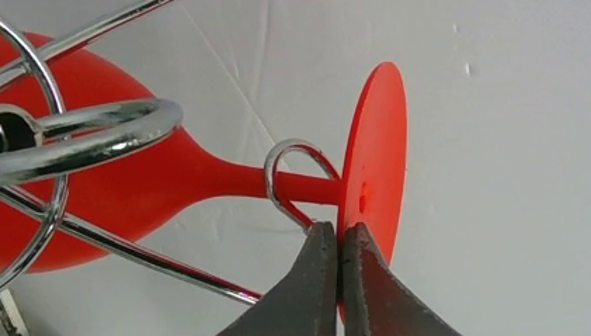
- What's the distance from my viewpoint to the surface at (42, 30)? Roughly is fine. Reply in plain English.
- The surface at (42, 30) appears at a camera distance of 40 cm.
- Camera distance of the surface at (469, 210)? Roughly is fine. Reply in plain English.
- Along the camera's viewing axis, the surface at (469, 210) is 32 cm out.
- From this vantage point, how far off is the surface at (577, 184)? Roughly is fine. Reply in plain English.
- The surface at (577, 184) appears at a camera distance of 29 cm.
